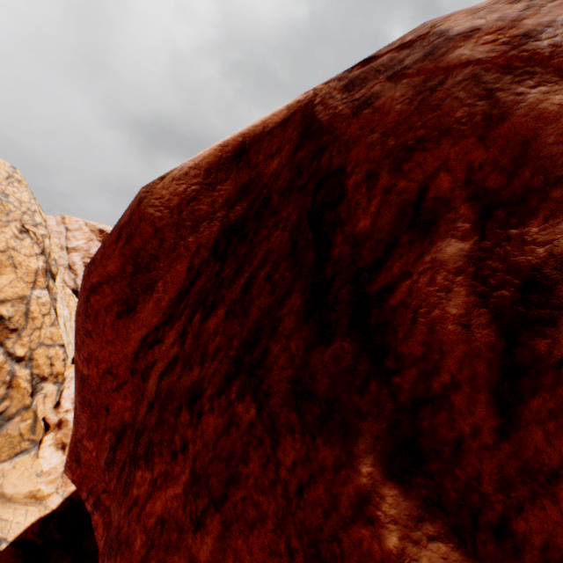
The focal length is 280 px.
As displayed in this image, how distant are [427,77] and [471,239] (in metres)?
1.20

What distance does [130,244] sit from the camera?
108 inches

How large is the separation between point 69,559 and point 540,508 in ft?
73.7

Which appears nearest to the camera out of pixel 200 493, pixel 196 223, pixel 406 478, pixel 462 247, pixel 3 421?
pixel 406 478

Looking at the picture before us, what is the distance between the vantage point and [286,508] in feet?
5.30

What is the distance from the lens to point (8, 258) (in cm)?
1730

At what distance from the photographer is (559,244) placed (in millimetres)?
1343

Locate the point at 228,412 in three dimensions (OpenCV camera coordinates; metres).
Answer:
(-0.38, 0.93, 2.01)

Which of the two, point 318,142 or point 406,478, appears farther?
point 318,142

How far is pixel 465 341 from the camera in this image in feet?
4.40

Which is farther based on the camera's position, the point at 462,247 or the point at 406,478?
the point at 462,247

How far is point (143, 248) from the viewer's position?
2760 mm

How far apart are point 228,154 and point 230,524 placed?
9.71 feet

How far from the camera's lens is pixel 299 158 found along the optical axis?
2404 mm

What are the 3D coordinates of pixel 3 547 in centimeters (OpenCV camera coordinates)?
(-1296, 1239, 1310)

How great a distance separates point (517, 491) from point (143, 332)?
2.87 meters

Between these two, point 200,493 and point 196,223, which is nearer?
point 200,493

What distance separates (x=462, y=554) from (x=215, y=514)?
1452 millimetres

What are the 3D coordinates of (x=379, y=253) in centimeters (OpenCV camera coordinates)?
(62, -18, 179)

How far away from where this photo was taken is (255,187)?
2660mm

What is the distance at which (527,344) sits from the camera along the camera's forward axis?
1250mm

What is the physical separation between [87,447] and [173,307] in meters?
2.90

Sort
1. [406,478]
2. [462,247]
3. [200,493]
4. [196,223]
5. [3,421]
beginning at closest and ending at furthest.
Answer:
[406,478] → [462,247] → [200,493] → [196,223] → [3,421]
